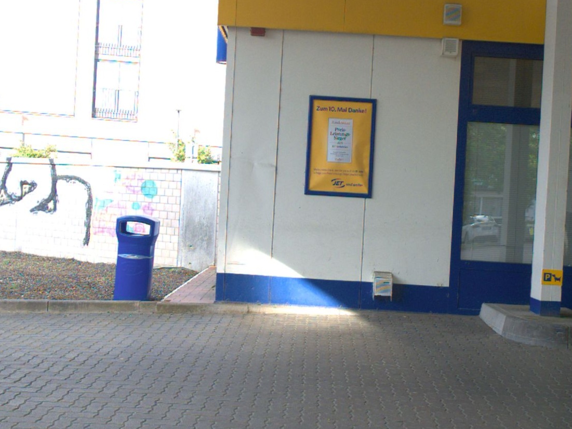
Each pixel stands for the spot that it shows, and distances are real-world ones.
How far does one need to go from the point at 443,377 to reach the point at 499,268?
2.95m

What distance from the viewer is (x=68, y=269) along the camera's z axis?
45.2 feet

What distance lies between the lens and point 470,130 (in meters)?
9.24

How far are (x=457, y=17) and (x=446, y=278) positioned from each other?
2707 mm

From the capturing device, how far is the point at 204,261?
14.1m

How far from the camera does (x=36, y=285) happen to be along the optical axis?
10.6m

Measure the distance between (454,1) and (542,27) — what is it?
3.27 ft

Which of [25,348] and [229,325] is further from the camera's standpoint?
[229,325]

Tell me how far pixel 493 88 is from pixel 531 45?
0.59 meters

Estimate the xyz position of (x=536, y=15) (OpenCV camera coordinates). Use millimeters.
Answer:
(2734, -2072, 9090)

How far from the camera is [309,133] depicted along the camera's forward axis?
30.3 feet

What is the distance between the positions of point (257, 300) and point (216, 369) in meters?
2.59

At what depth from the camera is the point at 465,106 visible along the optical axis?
30.3 feet

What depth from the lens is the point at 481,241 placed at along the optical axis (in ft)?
30.6

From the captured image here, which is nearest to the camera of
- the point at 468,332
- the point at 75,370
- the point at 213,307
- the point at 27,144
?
the point at 75,370

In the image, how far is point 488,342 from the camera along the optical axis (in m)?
7.94

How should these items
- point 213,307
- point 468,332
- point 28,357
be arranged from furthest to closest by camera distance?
point 213,307 > point 468,332 > point 28,357

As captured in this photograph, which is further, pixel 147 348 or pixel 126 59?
pixel 126 59

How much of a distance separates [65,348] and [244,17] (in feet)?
12.7

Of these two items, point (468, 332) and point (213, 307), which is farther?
point (213, 307)

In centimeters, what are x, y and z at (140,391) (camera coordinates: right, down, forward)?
(-107, 124, 618)

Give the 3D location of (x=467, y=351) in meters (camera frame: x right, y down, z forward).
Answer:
(1.64, 1.18, 7.54)

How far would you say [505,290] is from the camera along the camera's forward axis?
30.3ft
